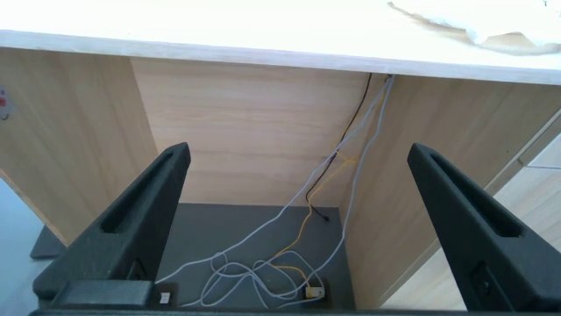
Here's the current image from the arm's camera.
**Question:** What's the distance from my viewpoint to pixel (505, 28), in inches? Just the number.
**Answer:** 12.7

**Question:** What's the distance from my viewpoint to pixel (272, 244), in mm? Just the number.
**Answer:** 1193

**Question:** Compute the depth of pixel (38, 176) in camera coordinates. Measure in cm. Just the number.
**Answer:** 50.5

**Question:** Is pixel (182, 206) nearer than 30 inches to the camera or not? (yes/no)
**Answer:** No

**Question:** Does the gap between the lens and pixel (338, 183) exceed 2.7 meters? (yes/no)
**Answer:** No

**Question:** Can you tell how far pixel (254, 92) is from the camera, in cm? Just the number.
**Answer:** 90.5

